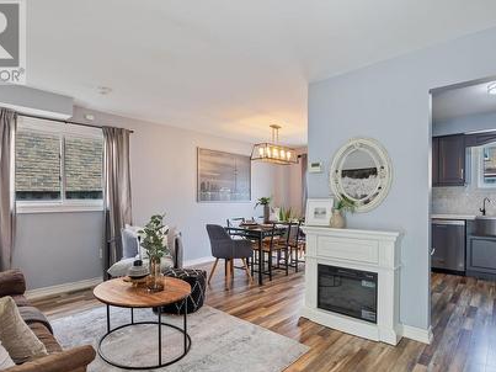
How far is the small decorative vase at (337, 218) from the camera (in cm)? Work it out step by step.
Edges: (337, 209), (337, 228)
Real size ≈ 19.7 cm
Apparent size = 228 - 209 = 19 px
Focal length ≈ 300 px
Distance from the camera = focal length × real size / apparent size = 300 × 19.7 / 19 = 311.1 cm
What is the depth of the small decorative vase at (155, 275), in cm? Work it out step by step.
Edges: (154, 258), (154, 292)
Real size ≈ 28.1 cm
Apparent size = 292 - 258 = 34 px
Distance from the camera = focal length × real size / apparent size = 300 × 28.1 / 34 = 247.9 cm
